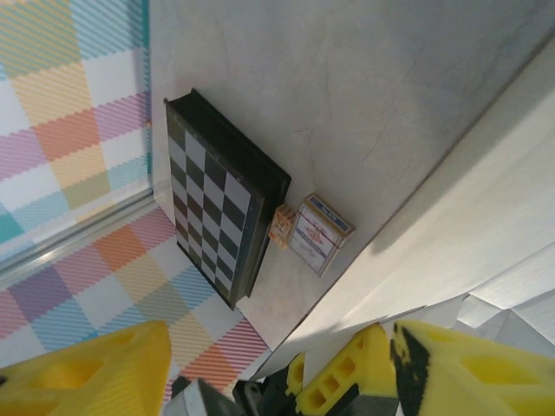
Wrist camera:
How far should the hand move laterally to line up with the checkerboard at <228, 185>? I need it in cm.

left: 5.5 centimeters

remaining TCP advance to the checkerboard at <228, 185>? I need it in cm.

30.0 centimeters

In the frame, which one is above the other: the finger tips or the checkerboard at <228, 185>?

the checkerboard at <228, 185>

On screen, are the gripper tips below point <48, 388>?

no

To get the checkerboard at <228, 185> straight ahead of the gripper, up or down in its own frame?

down

